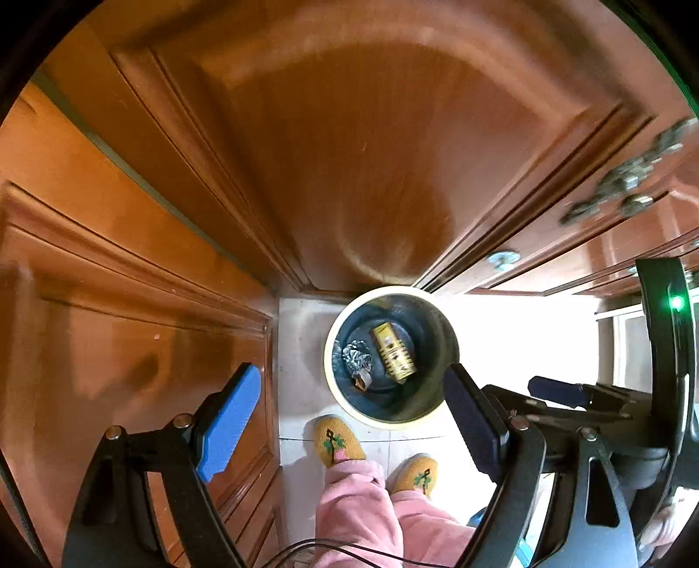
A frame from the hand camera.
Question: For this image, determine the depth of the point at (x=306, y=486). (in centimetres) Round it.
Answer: 56 cm

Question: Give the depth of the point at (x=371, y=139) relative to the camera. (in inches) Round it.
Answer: 5 in

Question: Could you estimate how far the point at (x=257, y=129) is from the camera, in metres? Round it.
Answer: 0.12 m

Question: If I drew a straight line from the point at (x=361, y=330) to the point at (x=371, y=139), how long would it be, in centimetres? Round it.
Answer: 48 cm

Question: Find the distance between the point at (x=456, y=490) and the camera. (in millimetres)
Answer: 558 mm

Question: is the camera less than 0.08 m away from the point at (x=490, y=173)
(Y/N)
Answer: N

